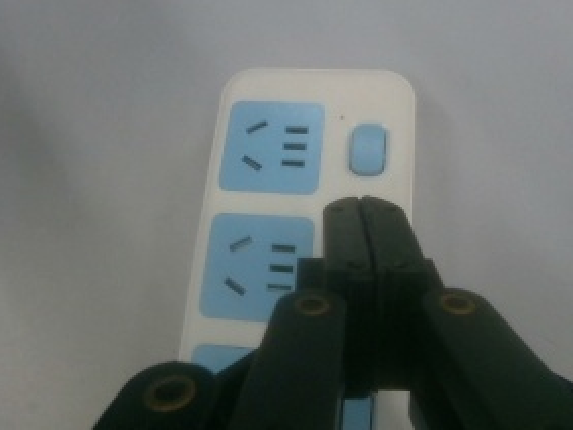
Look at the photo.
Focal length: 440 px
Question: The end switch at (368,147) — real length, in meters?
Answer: Roughly 0.018 m.

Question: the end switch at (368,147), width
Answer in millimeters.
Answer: roughly 11 mm

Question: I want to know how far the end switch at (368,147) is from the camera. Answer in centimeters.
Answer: I'd say 14.8 cm.

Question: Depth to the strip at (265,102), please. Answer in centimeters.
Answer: Looks like 15.8 cm.

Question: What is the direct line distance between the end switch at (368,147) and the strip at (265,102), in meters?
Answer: The distance is about 0.041 m.

